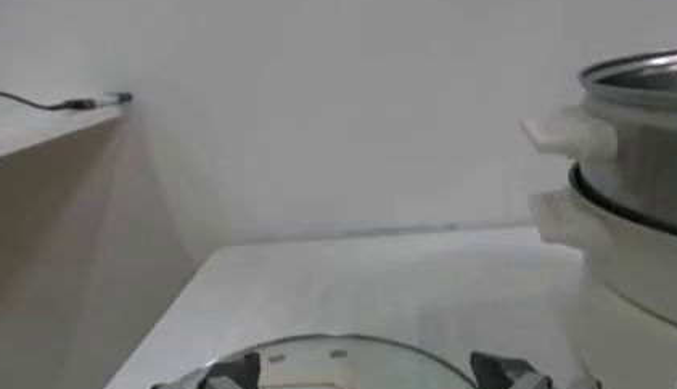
the spot at (296, 365) depth beyond the spot at (650, 238): 0.139 m
viewer distance to the spot at (309, 12): 0.661 m
sensor-to-spot at (222, 217) distance: 0.747 m
measured depth of the spot at (571, 155): 0.318 m
the spot at (631, 381) distance from viewpoint: 0.318 m
the spot at (324, 127) distance to camera: 0.696 m
d(the spot at (571, 155), the spot at (650, 238)): 0.066 m
